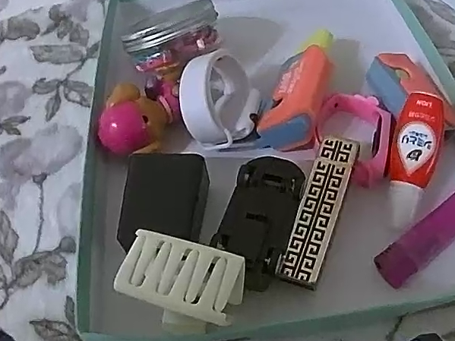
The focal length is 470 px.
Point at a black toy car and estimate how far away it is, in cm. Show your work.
Position in the image: (260, 221)
Edge pixels: (226, 209), (290, 233)
Size in pixels = √((290 − 226)² + (233 − 209)²) = 68 px
Physical size ≈ 3.5 cm
Depth = focal length × physical size / size in pixels = 470 × 3.5 / 68 = 24.2 cm
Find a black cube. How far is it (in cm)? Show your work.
Position in the image: (165, 194)
Edge pixels: (121, 196), (204, 209)
Size in pixels = √((204 − 121)² + (209 − 196)²) = 84 px
Physical size ≈ 4.4 cm
Depth = focal length × physical size / size in pixels = 470 × 4.4 / 84 = 24.6 cm
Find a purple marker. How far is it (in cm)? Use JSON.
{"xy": [430, 235], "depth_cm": 22.7}
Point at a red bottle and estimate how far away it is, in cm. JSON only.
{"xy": [412, 149], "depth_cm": 23.2}
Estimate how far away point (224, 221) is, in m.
0.235
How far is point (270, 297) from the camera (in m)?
0.232
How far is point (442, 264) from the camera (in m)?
0.228
